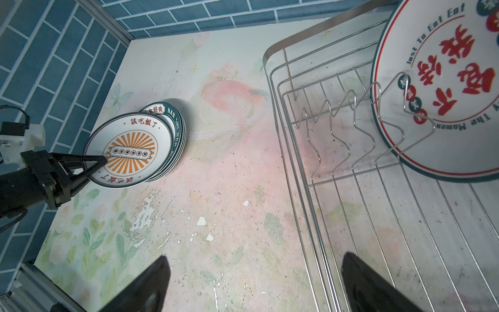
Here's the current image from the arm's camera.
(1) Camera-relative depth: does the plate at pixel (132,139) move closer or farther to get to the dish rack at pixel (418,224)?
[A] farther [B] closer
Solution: B
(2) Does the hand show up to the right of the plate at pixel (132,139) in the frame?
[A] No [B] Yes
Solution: B
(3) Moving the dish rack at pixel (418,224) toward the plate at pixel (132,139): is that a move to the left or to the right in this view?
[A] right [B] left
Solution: B
